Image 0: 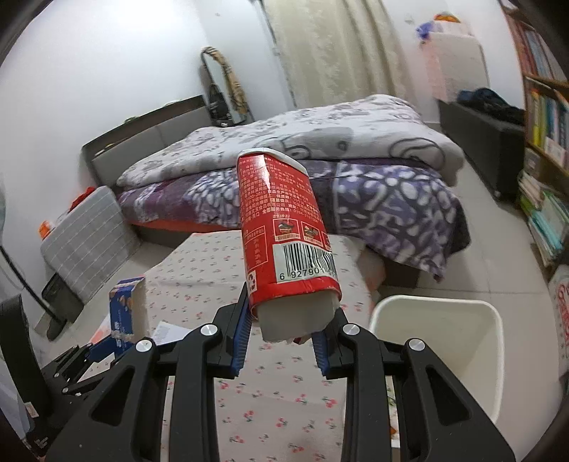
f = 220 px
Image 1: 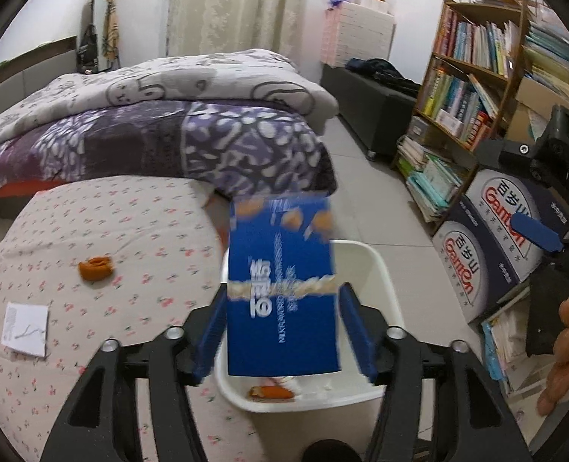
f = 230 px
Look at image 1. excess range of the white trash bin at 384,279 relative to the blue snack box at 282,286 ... 195 millimetres.
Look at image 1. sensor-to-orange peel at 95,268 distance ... 222 millimetres.
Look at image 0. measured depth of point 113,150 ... 1320 millimetres.
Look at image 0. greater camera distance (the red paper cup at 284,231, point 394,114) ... Point 394,114.
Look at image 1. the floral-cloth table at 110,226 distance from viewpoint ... 286 millimetres.
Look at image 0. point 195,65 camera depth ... 1909 millimetres.
